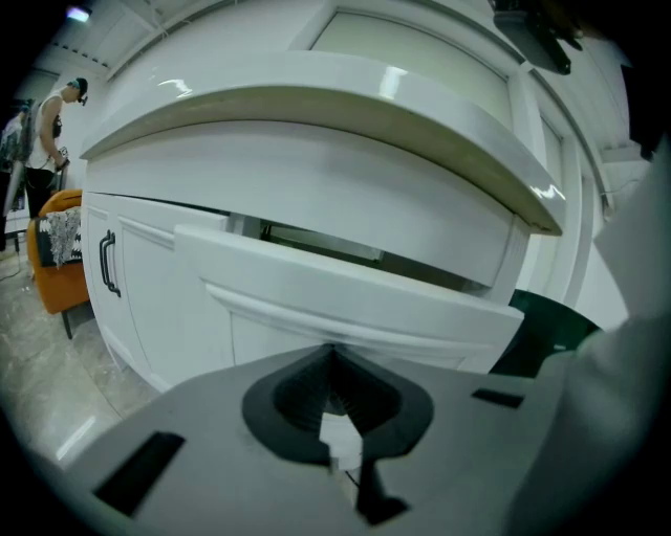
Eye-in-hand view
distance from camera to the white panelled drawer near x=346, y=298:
105 mm
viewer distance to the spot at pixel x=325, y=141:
108 mm
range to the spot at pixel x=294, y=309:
107 mm
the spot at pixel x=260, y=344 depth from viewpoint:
118 mm
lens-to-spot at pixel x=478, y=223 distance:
120 mm
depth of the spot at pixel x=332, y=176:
115 mm
